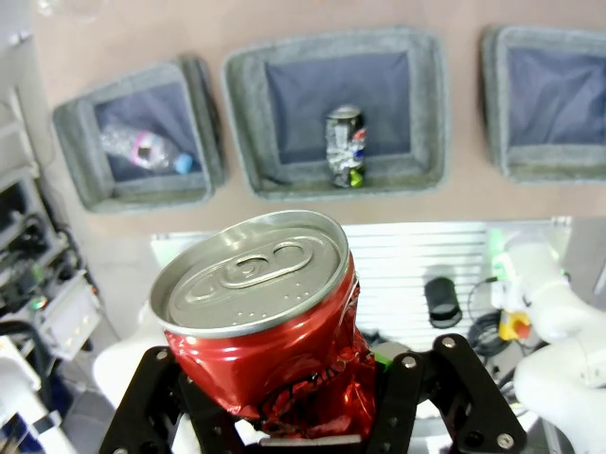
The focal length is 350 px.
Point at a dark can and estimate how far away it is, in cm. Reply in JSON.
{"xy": [346, 128], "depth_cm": 45.1}
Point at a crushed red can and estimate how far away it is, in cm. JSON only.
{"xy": [256, 306], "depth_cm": 9.2}
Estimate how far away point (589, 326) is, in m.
0.433
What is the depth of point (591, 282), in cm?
155.3
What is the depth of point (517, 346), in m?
0.861
